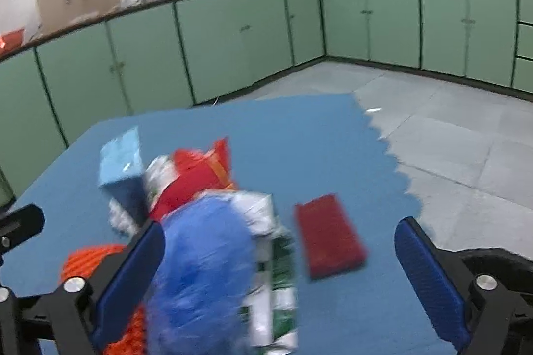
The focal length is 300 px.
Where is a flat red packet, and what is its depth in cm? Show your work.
Location: (329, 236)
Edges: (301, 242), (355, 228)
Apparent span = √((355 − 301)² + (242 − 228)²) = 56 px
Physical span ≈ 4.6 cm
Distance from the camera = focal length × physical span / apparent span = 300 × 4.6 / 56 = 24.6 cm
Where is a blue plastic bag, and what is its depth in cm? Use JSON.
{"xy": [206, 288], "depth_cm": 14.4}
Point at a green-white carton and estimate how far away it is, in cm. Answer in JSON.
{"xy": [275, 297], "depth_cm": 19.8}
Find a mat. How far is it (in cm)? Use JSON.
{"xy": [353, 155], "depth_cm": 34.5}
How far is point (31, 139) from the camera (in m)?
1.174
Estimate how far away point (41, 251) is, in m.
0.252
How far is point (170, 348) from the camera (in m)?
0.137
